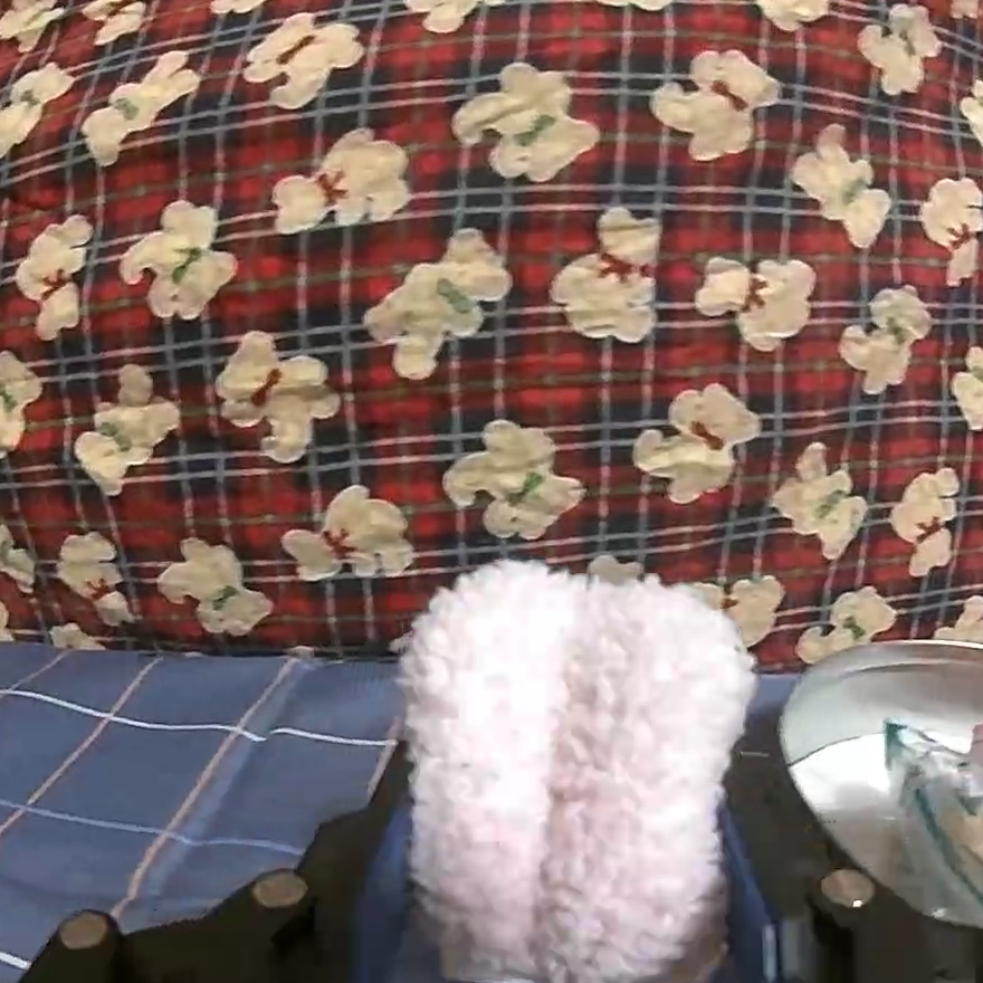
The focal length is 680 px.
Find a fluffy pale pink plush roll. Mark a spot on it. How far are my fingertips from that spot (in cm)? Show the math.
Where the fingertips would meet: at (561, 764), depth ≈ 13.1 cm
Fluffy pale pink plush roll: at (572, 712), depth ≈ 10.9 cm
Forward = object depth − fingertip depth = 10.9 − 13.1 = -2.2 cm
Right of the fingertips ≈ 0.2 cm
Down from the fingertips ≈ -1.5 cm
Distance = √(forward² + right² + down²) = √((-2.2)² + 0.2² + (-1.5)²) = 2.7 cm
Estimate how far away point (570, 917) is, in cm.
9.1
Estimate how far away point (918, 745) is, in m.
0.26
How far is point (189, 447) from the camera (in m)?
0.36
